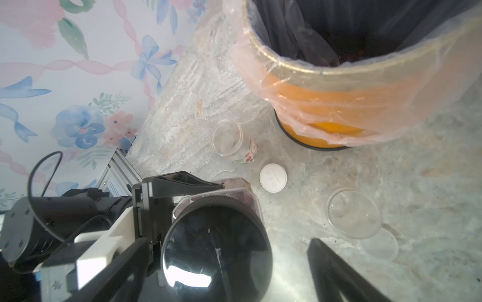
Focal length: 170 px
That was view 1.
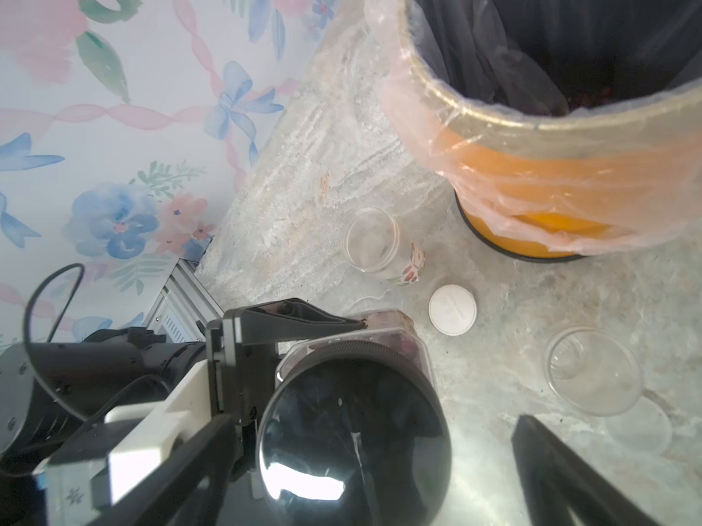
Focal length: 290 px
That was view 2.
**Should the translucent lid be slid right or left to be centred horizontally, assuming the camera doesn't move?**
left

